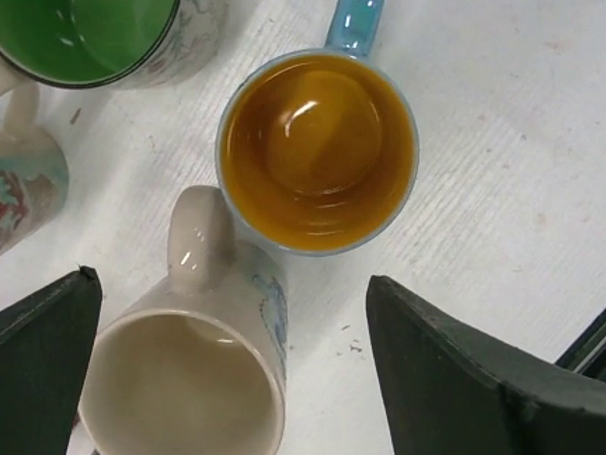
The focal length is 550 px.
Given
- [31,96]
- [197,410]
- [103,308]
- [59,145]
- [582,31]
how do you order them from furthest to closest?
[103,308]
[59,145]
[582,31]
[197,410]
[31,96]

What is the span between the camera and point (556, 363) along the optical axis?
1.210ft

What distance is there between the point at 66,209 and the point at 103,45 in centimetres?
11.1

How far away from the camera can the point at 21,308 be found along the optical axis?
109mm

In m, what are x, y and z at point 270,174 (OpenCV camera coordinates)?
(-0.020, -0.032, 0.335)

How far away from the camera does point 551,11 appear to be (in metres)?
0.318

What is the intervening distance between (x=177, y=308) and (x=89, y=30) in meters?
0.194

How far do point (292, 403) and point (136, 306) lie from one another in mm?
188

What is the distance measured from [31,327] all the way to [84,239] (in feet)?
0.910

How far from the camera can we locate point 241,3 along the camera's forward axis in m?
0.322

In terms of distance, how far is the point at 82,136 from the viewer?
34.4 cm

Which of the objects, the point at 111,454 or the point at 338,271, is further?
the point at 338,271

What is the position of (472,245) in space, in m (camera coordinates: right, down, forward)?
(0.104, 0.011, 0.352)

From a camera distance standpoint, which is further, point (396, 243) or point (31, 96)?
point (396, 243)

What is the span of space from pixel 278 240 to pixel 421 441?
0.141 meters

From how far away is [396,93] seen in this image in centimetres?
22.0

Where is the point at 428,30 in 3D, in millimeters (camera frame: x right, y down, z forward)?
(71, -113, 322)

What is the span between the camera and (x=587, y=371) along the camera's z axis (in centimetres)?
37.1

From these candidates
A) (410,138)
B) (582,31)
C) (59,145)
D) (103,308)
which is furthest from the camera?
(103,308)

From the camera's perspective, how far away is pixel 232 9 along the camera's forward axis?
323 mm

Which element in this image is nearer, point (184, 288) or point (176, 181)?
point (184, 288)

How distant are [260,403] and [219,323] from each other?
0.232ft

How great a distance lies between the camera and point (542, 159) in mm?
338
